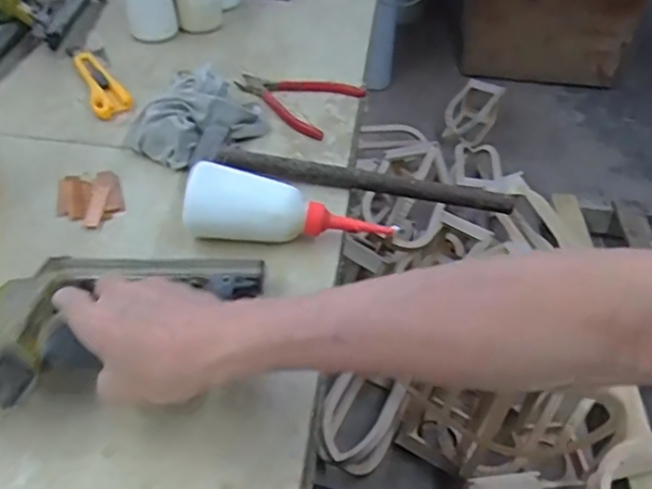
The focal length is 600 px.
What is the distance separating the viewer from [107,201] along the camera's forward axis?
1.871 feet

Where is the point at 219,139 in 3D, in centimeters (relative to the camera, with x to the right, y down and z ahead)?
(-10.8, -10.6, 60.5)

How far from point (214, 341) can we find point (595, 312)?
19.2 centimetres

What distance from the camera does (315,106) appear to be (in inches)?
27.94

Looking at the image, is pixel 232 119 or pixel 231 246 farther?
pixel 232 119

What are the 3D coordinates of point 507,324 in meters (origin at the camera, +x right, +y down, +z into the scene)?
(0.087, 0.038, 0.286)

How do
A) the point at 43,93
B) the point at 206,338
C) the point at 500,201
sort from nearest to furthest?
the point at 206,338
the point at 500,201
the point at 43,93

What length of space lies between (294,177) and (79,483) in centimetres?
33.1

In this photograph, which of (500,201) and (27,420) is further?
(500,201)

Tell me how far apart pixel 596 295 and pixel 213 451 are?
0.838 feet

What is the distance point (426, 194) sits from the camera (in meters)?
0.579

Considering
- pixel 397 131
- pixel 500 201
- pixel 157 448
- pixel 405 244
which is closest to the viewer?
pixel 157 448

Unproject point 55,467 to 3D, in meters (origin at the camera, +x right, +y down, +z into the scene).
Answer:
(-0.172, 0.141, 0.382)

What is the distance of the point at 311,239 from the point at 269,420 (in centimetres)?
18.4

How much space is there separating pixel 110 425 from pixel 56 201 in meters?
0.259

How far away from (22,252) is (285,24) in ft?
1.800

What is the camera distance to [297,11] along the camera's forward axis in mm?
915

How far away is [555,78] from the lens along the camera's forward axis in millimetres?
2343

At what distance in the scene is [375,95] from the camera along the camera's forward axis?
7.406 ft

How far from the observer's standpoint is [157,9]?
800 millimetres

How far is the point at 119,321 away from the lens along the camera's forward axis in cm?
34.0

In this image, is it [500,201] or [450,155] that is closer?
[500,201]

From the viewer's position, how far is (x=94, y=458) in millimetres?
387
